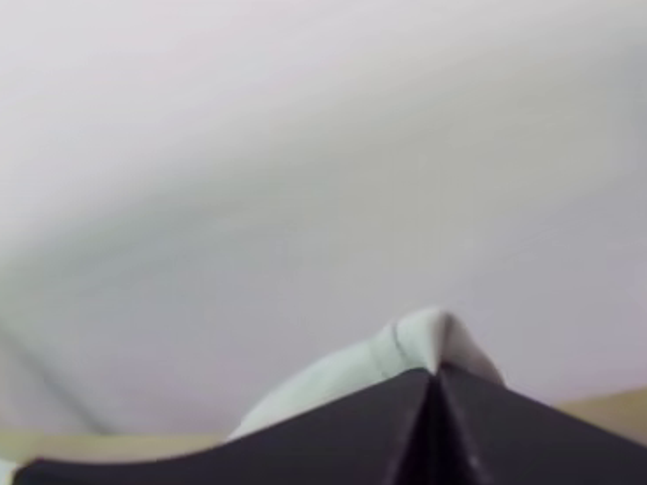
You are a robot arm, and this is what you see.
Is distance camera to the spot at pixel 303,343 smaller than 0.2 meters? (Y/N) N
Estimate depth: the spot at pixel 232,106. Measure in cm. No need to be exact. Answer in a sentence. In camera coordinates, the spot at pixel 232,106 has a depth of 35 centimeters.
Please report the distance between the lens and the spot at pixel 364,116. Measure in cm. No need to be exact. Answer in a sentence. The spot at pixel 364,116 sits 32 centimeters from the camera.
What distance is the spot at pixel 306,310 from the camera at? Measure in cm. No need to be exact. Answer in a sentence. The camera is separated from the spot at pixel 306,310 by 43 centimeters.
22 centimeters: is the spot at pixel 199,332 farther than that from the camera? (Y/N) Y
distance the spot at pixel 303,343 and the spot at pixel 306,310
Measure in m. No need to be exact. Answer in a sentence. The actual distance between the spot at pixel 303,343 and the spot at pixel 306,310 is close to 0.04 meters.
